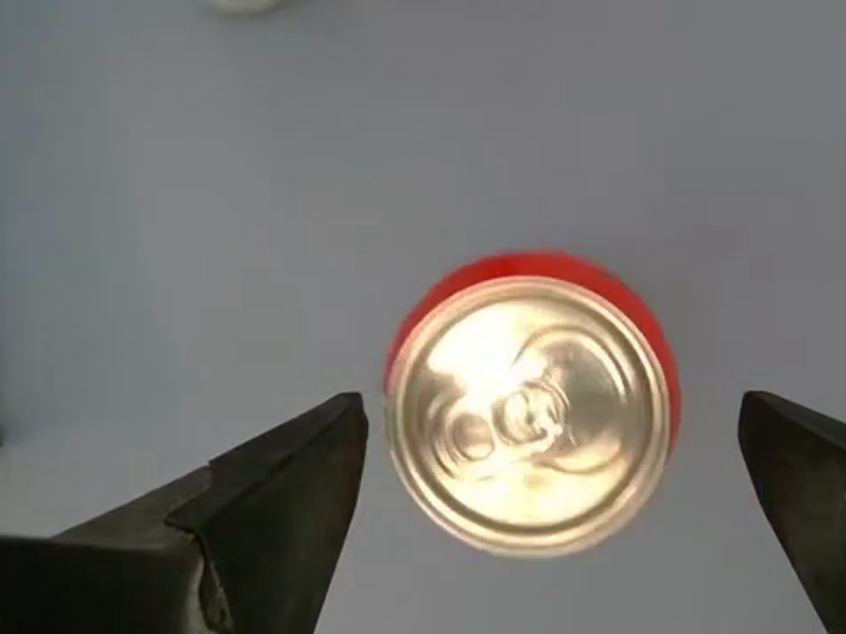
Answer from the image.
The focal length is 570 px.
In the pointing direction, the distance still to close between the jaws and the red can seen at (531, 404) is 0.4 inches.
